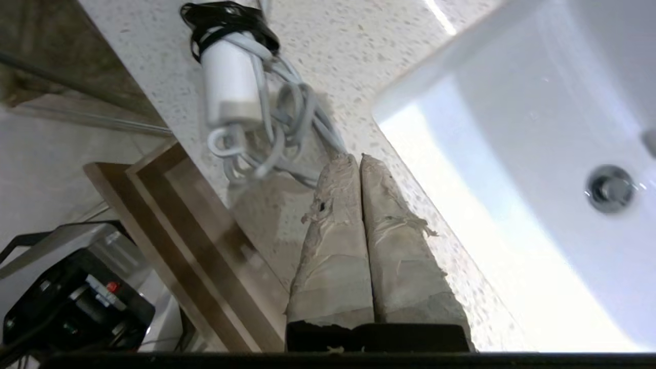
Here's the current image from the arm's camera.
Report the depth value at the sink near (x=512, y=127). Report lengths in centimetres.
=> 40.2 centimetres
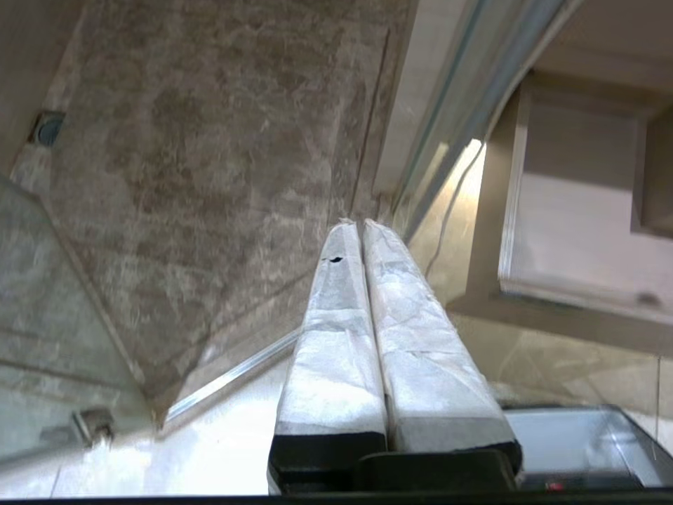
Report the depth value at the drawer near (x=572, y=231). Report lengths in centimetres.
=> 73.1 centimetres
